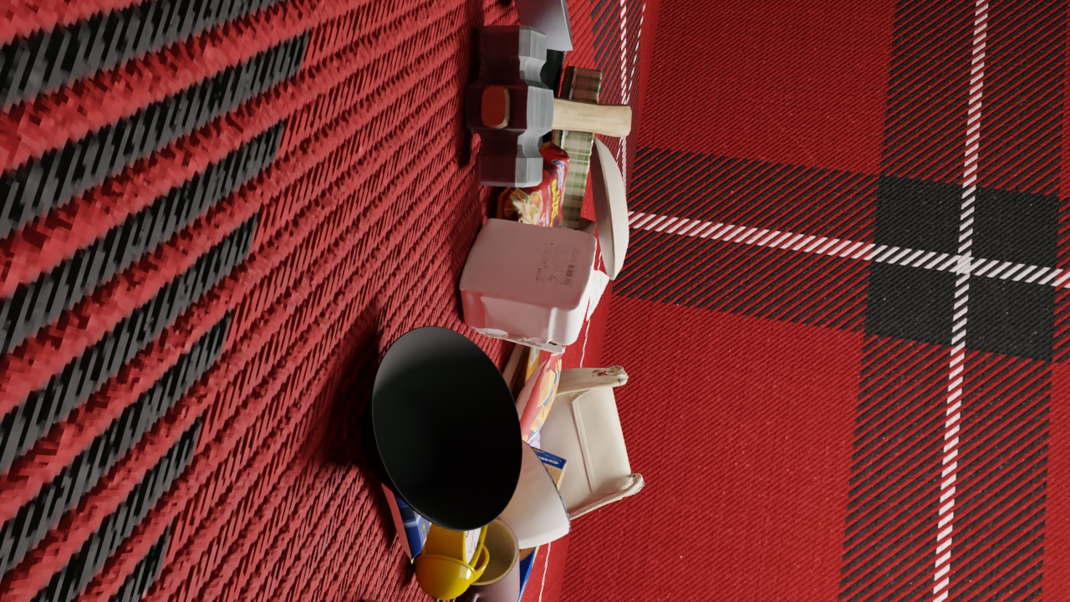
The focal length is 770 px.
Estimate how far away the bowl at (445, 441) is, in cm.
47.3
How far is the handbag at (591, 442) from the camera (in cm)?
117.6
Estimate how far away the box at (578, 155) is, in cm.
94.1
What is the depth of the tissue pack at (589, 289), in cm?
110.6
